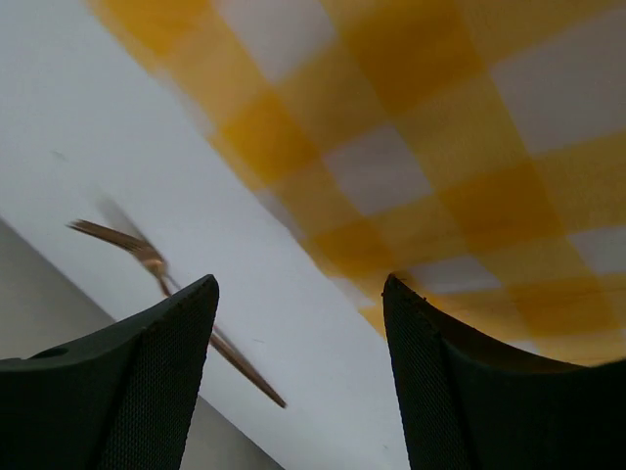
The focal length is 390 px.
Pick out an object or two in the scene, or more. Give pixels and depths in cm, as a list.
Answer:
- thin brown tined utensil (147, 257): 24.6 cm

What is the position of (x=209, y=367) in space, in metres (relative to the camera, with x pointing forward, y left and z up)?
(0.341, 0.092, -0.115)

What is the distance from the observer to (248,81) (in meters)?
0.133

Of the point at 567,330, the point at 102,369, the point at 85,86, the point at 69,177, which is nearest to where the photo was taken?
the point at 102,369

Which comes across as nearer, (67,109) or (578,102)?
(578,102)

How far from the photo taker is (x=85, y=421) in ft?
0.211

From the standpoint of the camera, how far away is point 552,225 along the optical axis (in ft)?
0.394

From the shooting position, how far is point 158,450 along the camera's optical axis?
3.71 inches

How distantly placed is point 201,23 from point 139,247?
0.510ft

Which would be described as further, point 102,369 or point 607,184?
point 607,184

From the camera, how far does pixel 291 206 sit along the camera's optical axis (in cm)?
16.5

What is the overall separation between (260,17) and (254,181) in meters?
0.066

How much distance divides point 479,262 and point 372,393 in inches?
5.56

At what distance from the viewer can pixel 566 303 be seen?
0.447 ft

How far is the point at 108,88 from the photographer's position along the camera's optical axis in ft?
0.541

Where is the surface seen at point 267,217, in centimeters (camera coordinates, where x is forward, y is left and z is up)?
(17.8, 2.1, 1.0)

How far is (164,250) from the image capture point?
0.237m

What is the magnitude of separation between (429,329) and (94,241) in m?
0.256
